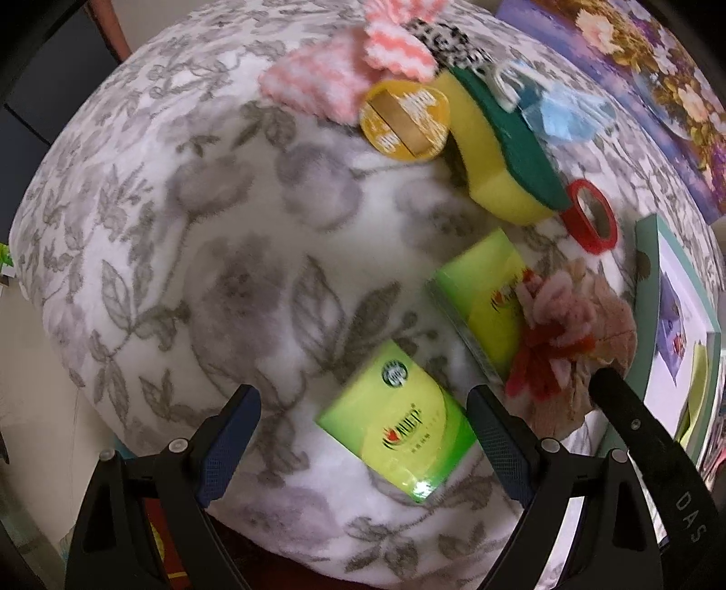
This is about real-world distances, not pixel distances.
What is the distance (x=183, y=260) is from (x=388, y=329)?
123mm

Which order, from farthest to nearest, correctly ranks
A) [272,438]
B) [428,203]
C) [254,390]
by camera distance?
[428,203]
[272,438]
[254,390]

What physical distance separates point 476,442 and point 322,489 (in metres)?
0.085

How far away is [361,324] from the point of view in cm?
13.6

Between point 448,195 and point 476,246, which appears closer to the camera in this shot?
point 476,246

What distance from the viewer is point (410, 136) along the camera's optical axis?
0.131 m

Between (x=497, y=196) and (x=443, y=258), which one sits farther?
(x=443, y=258)

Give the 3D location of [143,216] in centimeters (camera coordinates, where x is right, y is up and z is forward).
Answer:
(-14.8, 6.4, 13.8)

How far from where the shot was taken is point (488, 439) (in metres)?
0.088

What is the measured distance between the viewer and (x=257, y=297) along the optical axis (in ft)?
0.444

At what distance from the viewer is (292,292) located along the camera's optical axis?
0.448 ft

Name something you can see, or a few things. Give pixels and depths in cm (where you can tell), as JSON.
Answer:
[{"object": "green rectangular tissue pack", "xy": [402, 429], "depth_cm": 10.7}, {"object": "round yellow tape roll", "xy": [406, 120], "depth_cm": 12.4}, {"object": "red tape ring", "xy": [590, 216]}]

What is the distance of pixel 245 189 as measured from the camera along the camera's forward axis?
143 mm

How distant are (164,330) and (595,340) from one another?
22.0cm

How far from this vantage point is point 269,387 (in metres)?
0.130

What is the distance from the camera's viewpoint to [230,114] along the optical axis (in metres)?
0.151

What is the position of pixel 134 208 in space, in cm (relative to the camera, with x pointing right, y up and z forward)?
(-16.2, 7.3, 13.9)

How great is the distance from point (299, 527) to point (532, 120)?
28.0 centimetres
